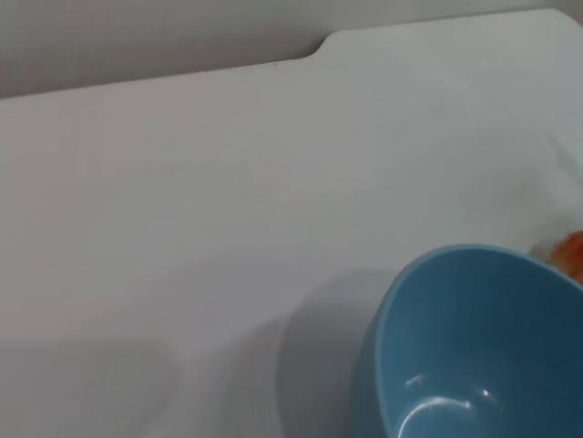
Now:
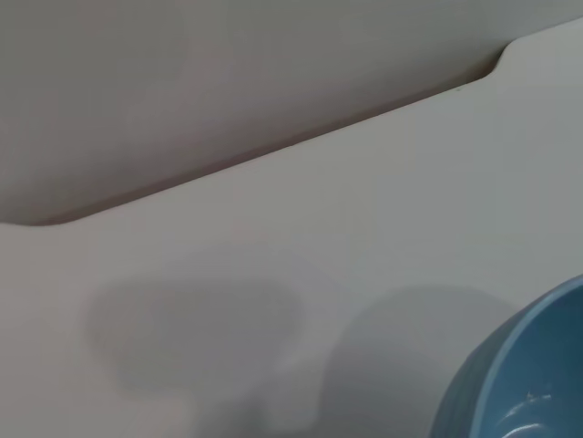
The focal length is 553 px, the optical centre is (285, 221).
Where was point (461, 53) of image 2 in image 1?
[287, 31]
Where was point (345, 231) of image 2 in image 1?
[153, 171]
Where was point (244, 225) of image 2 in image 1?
[34, 153]
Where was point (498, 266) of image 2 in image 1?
[306, 217]
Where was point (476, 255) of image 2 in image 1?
[286, 205]
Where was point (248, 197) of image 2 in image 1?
[43, 127]
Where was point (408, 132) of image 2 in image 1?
[230, 91]
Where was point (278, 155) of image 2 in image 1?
[86, 92]
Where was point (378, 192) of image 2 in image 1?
[193, 140]
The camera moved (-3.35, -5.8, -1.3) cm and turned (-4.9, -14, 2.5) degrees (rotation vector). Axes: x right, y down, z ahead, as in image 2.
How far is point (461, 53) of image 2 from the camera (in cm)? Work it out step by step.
Same point in image 1: (287, 31)
Lens distortion: small
Without the rotation = (287, 31) rotated by (4.9, 14, -2.5) degrees = (417, -34)
Parallax in y = -34 - 53 = -87 px
Pixels from centre = -34 - 221 = -255 px
Depth = (focal length * move down - pixels from centre * move ahead) / parallax = (553 * (-5.8) - (-255) * (-1.3)) / (-87) = (-3207.4 - 331.5) / (-87) = -3538.9 / (-87) = 40.7 cm
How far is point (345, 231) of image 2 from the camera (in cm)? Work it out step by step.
Same point in image 1: (153, 171)
Lens distortion: small
Without the rotation = (153, 171) rotated by (4.9, 14, -2.5) degrees = (287, 128)
Parallax in y = 128 - 231 = -103 px
Pixels from centre = 128 - 221 = -93 px
Depth = (focal length * move down - pixels from centre * move ahead) / parallax = (553 * (-5.8) - (-93) * (-1.3)) / (-103) = (-3207.4 - 120.9) / (-103) = -3328.3 / (-103) = 32.3 cm
